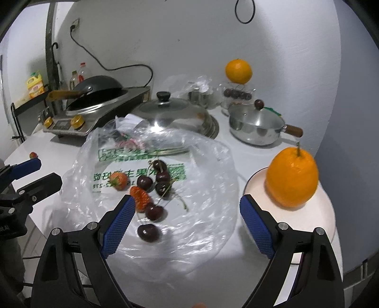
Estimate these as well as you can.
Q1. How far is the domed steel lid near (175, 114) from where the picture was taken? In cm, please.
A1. 37 centimetres

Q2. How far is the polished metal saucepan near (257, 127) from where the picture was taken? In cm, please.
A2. 32 centimetres

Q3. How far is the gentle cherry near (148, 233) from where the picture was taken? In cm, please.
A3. 16 centimetres

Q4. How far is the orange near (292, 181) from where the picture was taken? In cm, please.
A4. 16 centimetres

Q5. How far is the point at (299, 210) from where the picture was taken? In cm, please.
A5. 19 centimetres

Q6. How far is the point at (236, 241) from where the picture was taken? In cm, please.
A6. 17 centimetres

